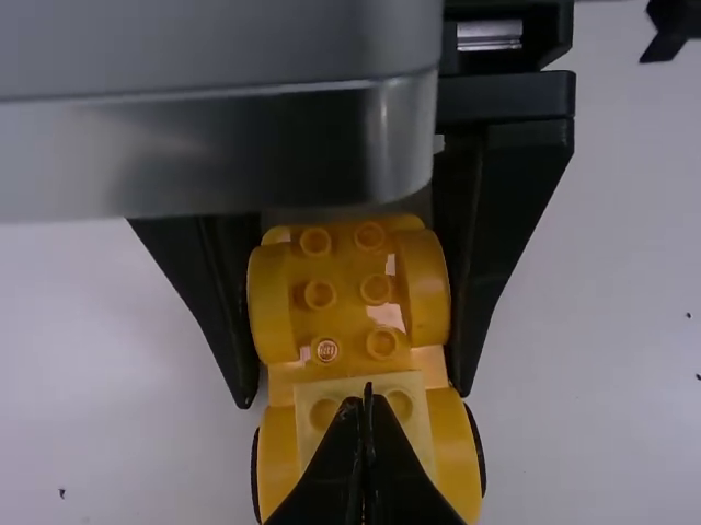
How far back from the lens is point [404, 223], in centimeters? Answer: 12.6
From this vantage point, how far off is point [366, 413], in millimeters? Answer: 85
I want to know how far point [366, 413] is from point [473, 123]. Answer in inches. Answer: 2.4
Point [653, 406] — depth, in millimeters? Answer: 138
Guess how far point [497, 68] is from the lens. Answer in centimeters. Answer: 9.0
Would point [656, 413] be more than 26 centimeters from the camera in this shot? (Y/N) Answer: N
